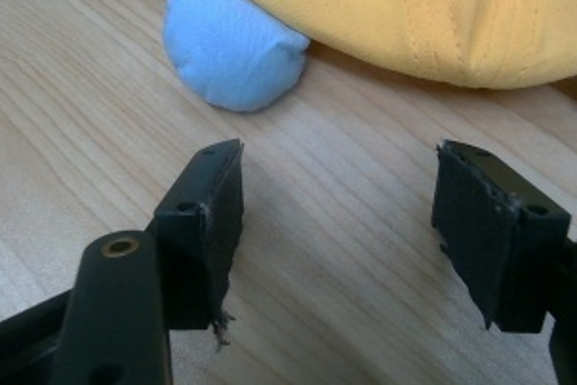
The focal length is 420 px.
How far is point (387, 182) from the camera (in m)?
0.116
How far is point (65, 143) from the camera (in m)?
0.122
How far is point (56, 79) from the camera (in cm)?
13.4
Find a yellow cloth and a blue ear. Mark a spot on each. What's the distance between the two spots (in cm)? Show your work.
Yellow cloth: pixel (494, 8), depth ≈ 10.6 cm
Blue ear: pixel (235, 50), depth ≈ 11.3 cm
Difference across the image ≈ 6.8 cm
Depth difference = 11.3 - 10.6 = 0.7 cm
Straight-line distance = sqrt(difference across the image^2 + depth difference^2) = sqrt(6.8^2 + 0.7^2) = 6.8 cm
